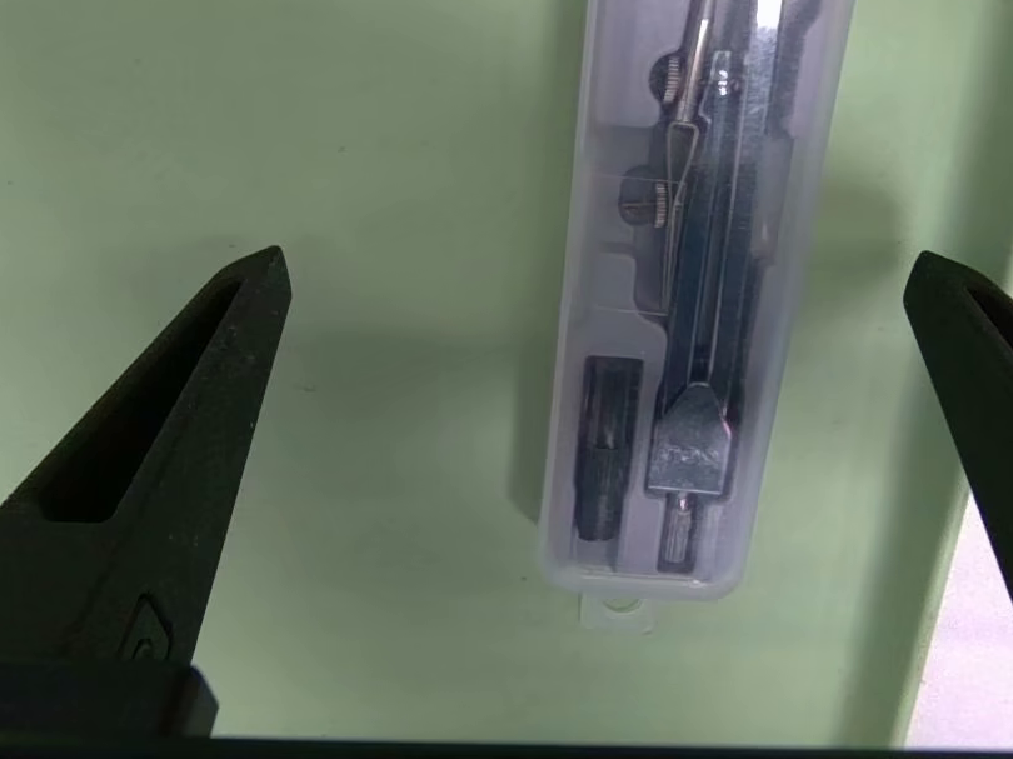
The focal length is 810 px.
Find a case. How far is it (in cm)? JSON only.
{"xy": [680, 295], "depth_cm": 12.5}
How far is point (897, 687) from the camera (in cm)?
15.9
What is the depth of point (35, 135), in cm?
13.0
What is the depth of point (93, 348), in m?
0.14
